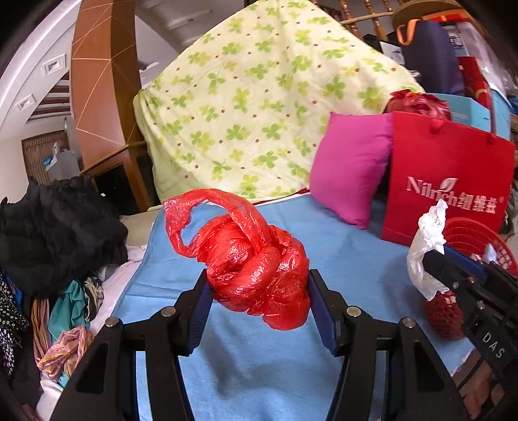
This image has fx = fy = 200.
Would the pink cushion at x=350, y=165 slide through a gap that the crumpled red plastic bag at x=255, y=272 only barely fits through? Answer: No
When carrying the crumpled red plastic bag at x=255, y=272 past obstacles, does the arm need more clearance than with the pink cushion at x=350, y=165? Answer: No
